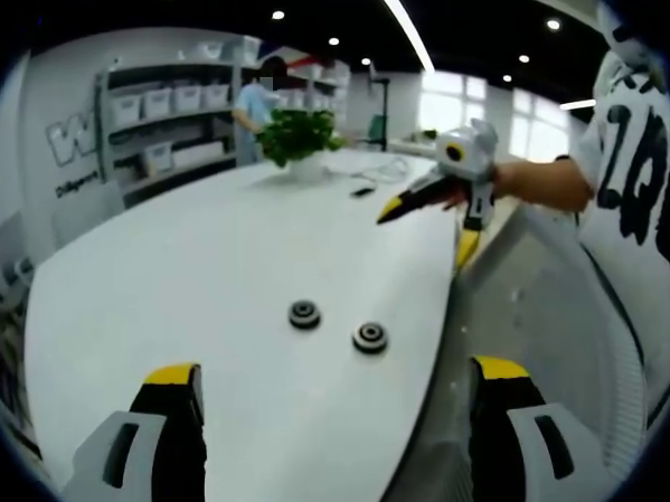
Measured from the camera, the spot at pixel (508, 287) is 26.0 centimeters away.
Measured from the camera, the spot at pixel (380, 323) is 31.1 centimeters away.
Measured from the camera, the spot at pixel (200, 231) is 54.6 centimeters away.
Measured from the camera, the spot at pixel (147, 354) is 22.7 centimeters away.
Measured from the camera, the spot at pixel (431, 77) is 345.6 centimeters away.
Measured from the camera, the spot at pixel (483, 226) is 26.4 centimeters away.
The spot at pixel (431, 77) lies at a distance from the spot at pixel (483, 226) of about 493.6 centimeters.
The spot at pixel (147, 354) lies at a distance from the spot at pixel (508, 287) of about 50.5 centimeters.
